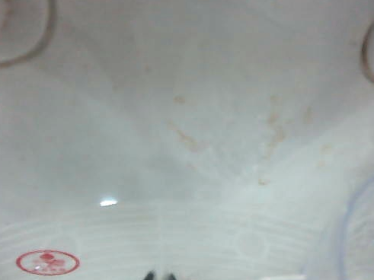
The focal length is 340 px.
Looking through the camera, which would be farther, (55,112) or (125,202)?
(125,202)

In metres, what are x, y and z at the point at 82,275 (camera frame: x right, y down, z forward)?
(-0.050, 0.065, 0.167)

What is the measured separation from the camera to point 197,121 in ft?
0.32

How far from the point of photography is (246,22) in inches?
3.03

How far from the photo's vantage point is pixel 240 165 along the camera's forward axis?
11.4cm

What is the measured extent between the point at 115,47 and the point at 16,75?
0.081 ft

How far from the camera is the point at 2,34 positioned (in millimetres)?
74

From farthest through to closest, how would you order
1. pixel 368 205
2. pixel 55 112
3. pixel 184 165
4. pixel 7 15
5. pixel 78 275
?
pixel 78 275
pixel 368 205
pixel 184 165
pixel 55 112
pixel 7 15

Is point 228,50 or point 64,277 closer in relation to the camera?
point 228,50

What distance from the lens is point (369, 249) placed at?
0.545ft

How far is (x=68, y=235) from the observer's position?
13.9cm

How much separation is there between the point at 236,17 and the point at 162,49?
0.059ft

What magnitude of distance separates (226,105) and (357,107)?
0.126 ft

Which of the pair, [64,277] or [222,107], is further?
[64,277]

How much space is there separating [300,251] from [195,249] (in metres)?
0.05

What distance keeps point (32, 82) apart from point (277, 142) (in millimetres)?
71

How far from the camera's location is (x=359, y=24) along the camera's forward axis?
80 millimetres

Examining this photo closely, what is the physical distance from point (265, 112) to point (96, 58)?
0.157 feet

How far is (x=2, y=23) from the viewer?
72 mm

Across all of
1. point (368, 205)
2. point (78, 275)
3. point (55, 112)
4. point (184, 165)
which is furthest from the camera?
point (78, 275)

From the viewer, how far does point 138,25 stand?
0.247 ft

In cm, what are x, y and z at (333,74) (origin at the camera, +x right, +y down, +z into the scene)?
(3.8, -1.7, 9.0)

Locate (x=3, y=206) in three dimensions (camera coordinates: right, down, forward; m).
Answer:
(-0.063, 0.023, 0.120)
